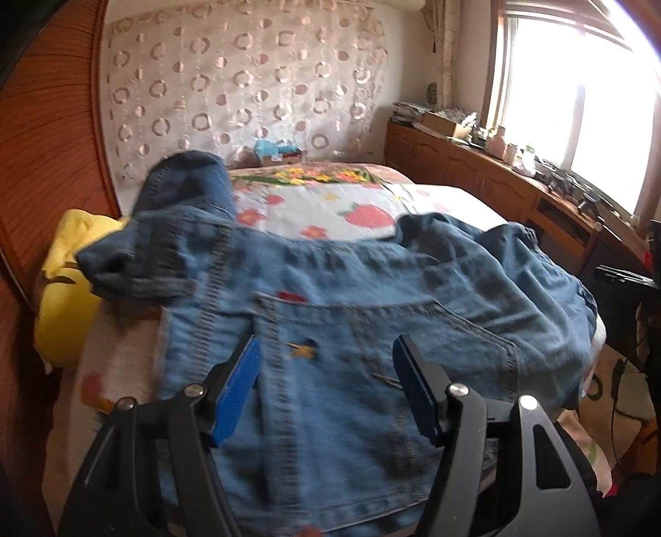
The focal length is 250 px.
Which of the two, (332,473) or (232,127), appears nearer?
(332,473)

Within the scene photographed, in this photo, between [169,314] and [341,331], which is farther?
[341,331]

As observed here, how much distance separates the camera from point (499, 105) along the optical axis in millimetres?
1341

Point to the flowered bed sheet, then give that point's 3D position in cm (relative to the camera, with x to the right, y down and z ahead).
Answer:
(331,207), at (0.5, -10.6, 39.0)

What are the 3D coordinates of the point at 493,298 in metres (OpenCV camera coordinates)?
(0.143, 0.020, 0.185)

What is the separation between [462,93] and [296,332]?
92.90 inches

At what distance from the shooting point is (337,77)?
1.568 meters

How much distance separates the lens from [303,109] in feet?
5.567

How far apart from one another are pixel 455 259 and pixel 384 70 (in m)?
2.252

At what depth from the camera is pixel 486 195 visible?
1.302 metres

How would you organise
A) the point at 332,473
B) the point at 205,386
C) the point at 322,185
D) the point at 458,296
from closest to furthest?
1. the point at 205,386
2. the point at 332,473
3. the point at 458,296
4. the point at 322,185

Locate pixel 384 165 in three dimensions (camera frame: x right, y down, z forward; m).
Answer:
(0.538, -1.042, 2.220)

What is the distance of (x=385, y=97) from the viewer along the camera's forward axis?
1801 mm

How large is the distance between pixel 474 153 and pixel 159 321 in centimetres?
174.5

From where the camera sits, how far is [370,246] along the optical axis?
0.250 meters

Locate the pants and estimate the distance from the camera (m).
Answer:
(351,331), 0.172 m

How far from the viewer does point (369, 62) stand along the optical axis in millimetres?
1537

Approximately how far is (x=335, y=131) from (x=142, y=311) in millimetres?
2131

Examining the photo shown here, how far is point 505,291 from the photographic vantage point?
18.3cm
